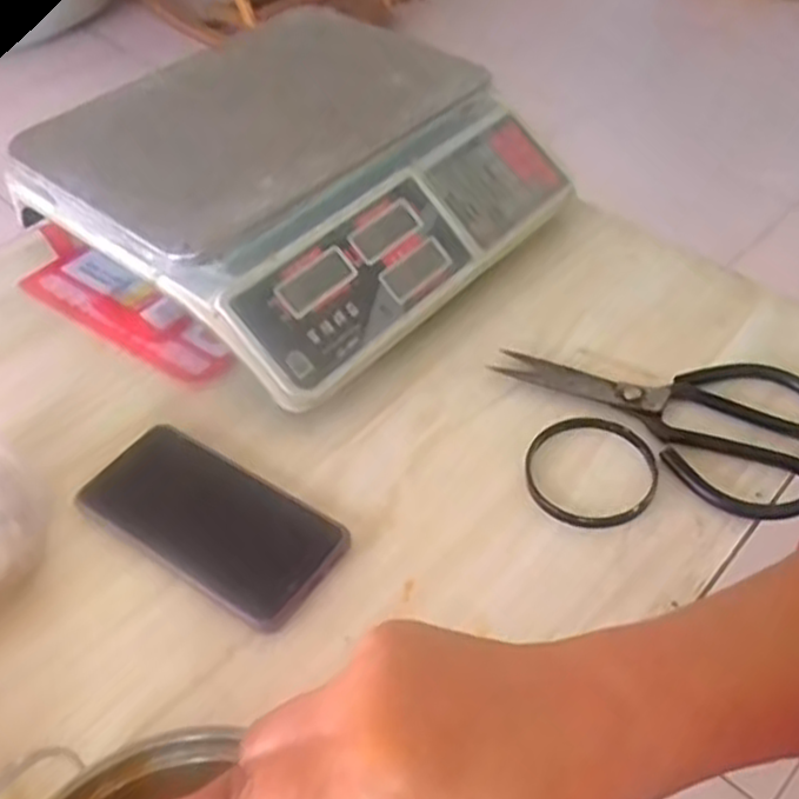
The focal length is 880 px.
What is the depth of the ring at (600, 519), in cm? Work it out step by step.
Edge pixels: (524, 472), (658, 472)
True span ≈ 8.5 cm
Span in pixels = 658 - 524 = 134 px
Distance = focal length × true span / span in pixels = 880 × 8.5 / 134 = 55.8 cm
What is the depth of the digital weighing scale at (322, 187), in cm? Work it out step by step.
Edge pixels: (7, 165), (570, 190)
True span ≈ 44.5 cm
Span in pixels = √((570 - 7)² + (190 - 165)²) = 564 px
Distance = focal length × true span / span in pixels = 880 × 44.5 / 564 = 69.4 cm
